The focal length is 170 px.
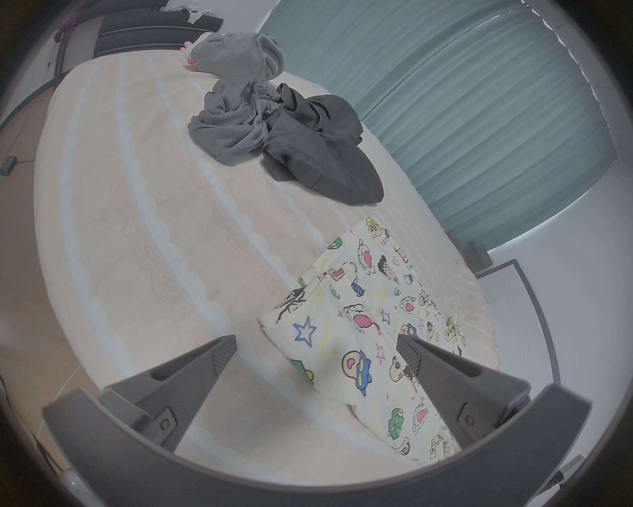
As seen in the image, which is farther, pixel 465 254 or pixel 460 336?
pixel 465 254

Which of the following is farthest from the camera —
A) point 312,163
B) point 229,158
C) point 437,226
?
point 437,226

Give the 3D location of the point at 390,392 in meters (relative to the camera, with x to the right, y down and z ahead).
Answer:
(0.096, 0.179, 0.172)

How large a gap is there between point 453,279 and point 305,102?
898 millimetres

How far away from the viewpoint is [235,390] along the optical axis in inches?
3.98

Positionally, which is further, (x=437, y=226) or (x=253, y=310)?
(x=437, y=226)

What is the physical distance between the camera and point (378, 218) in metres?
0.382

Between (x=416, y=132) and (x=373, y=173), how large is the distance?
1.268 metres

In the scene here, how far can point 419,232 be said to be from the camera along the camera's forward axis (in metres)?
0.583

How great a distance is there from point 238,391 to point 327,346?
8.6cm

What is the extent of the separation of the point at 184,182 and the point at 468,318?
3.180 feet

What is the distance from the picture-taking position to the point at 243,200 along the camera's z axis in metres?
0.181

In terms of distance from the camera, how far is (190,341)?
0.099 metres

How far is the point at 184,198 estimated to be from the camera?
13.7 centimetres

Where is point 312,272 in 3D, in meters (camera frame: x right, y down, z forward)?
(-0.004, 0.020, 0.189)

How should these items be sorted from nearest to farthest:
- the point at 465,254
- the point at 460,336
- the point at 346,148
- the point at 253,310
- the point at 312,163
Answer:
the point at 253,310, the point at 312,163, the point at 346,148, the point at 460,336, the point at 465,254

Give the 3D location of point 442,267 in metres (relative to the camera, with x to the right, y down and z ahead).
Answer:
(0.529, 0.056, 0.617)

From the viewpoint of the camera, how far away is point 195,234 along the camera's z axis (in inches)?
5.24

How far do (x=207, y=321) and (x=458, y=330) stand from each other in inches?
25.87

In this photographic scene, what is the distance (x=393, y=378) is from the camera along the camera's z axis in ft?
0.608

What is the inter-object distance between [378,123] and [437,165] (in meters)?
0.601

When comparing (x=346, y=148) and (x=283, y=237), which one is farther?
(x=346, y=148)

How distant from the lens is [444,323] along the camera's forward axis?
37.0 centimetres
